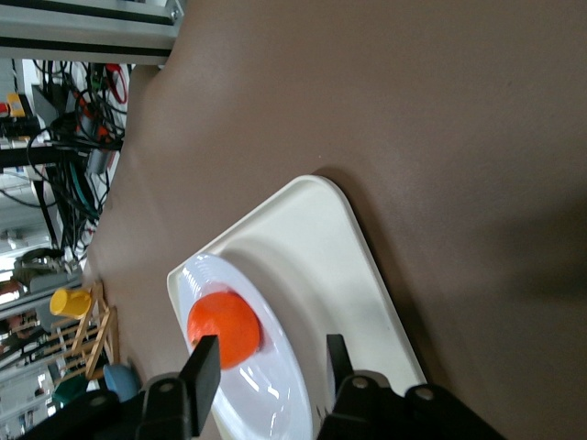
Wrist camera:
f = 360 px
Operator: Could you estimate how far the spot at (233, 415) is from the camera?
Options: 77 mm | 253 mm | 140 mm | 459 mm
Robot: 459 mm
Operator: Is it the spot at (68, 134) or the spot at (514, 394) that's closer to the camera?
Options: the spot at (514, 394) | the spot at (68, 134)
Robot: the spot at (514, 394)
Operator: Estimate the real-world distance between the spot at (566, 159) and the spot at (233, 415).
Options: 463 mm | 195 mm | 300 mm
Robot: 463 mm
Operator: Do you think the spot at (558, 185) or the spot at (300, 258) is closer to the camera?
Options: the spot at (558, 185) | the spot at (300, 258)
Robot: the spot at (558, 185)
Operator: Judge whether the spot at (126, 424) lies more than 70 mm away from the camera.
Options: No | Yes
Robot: Yes
